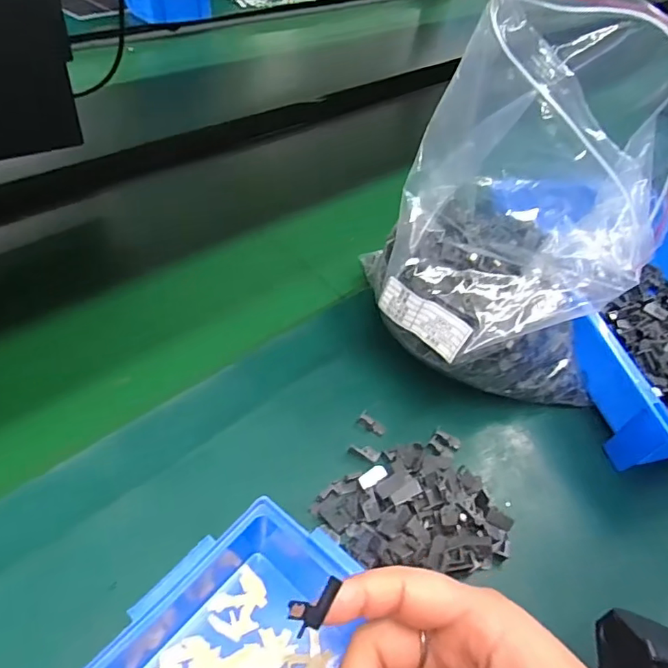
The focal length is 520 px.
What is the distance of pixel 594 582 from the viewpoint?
358 mm

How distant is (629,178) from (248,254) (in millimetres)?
350

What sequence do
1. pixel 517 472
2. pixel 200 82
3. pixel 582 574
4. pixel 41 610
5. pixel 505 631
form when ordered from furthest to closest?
pixel 200 82 → pixel 517 472 → pixel 582 574 → pixel 41 610 → pixel 505 631

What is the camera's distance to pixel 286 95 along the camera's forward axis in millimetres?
994

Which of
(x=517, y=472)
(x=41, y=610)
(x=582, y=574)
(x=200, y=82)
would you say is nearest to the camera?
(x=41, y=610)

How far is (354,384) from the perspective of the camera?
1.389 ft

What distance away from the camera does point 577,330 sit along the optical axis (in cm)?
43.6

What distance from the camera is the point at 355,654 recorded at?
0.201 metres

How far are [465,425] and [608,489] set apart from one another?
0.122 m

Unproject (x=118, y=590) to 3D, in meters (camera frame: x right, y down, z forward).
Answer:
(-0.126, 0.151, 0.314)

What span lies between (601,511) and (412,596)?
0.268 m

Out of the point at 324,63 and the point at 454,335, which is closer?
the point at 454,335

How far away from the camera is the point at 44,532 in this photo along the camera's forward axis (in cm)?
31.6

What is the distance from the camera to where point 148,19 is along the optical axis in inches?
34.01

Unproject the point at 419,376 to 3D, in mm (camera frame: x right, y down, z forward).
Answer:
(74, 36, 448)

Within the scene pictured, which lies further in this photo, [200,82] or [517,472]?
[200,82]

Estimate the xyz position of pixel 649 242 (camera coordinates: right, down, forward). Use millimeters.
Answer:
(207, -60, 339)

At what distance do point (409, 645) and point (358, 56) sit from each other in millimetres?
1028

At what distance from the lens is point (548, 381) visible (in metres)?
0.428

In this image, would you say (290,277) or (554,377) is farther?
(290,277)

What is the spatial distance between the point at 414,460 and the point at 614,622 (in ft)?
0.503

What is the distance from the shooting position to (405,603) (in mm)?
199

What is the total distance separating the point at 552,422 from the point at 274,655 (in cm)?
28.3
